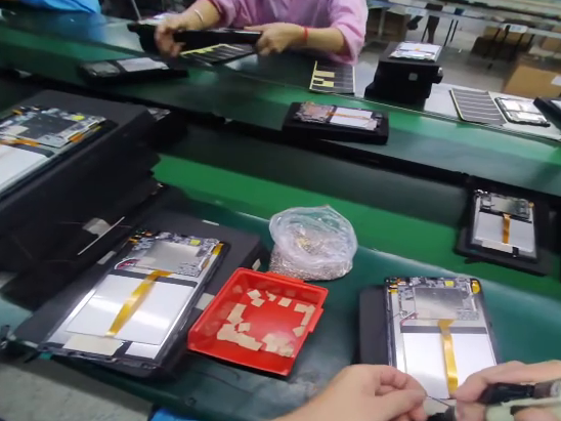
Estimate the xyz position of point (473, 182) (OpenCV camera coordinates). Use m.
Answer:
(0.405, -0.083, 0.656)

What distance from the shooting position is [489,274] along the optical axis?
0.448m

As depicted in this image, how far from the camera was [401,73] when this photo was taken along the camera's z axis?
0.930m

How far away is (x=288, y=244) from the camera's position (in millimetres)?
480

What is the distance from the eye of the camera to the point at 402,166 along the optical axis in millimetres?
732

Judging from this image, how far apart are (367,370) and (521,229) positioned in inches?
18.23

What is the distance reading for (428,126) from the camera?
2.822 ft

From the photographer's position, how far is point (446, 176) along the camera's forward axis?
0.691 meters

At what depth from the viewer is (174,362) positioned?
0.340 meters

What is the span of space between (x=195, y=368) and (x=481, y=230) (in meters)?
0.513

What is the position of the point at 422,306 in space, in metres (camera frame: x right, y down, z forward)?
(0.164, 0.147, 0.339)

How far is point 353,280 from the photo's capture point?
455 mm

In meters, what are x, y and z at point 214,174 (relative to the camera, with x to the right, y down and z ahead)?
(-0.111, -0.077, 0.639)

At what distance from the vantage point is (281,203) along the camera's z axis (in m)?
0.597
